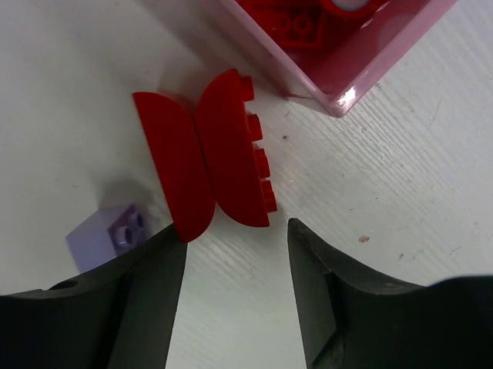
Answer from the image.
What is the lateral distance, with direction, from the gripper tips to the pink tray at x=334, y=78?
right by 0.027 meters

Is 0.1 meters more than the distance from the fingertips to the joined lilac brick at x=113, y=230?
yes

